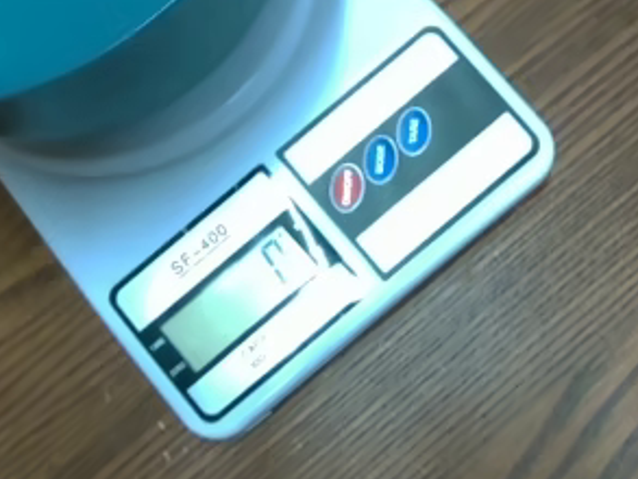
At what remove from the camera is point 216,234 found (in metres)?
0.23

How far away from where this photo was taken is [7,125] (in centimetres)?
18.7

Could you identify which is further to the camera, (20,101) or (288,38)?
(288,38)

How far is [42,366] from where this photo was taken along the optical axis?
25.5 cm

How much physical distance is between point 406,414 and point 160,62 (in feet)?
0.43

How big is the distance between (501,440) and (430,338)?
4.0 centimetres

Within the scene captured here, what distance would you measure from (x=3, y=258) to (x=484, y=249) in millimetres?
177

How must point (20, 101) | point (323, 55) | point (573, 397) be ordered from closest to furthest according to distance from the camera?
point (20, 101) → point (573, 397) → point (323, 55)

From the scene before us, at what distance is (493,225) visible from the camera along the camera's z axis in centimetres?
23.1

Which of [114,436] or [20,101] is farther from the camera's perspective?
[114,436]

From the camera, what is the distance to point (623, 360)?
0.727 feet

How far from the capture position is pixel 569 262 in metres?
0.23

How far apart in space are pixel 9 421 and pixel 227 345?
90 millimetres

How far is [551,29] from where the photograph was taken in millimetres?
254

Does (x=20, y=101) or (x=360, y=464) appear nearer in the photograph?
(x=20, y=101)

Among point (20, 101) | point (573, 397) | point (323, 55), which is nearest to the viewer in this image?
point (20, 101)

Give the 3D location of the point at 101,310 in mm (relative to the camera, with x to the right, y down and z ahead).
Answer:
(-71, 24, 234)

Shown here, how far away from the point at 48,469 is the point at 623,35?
0.827ft

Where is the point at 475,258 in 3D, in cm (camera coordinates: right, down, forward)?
(5.3, 0.6, 23.8)

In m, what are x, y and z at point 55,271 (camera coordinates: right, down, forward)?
(-0.097, 0.012, 0.264)

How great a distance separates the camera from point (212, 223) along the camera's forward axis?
0.771 ft

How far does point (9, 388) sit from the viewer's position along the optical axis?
0.26 metres

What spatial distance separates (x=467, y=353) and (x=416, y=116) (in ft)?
0.26
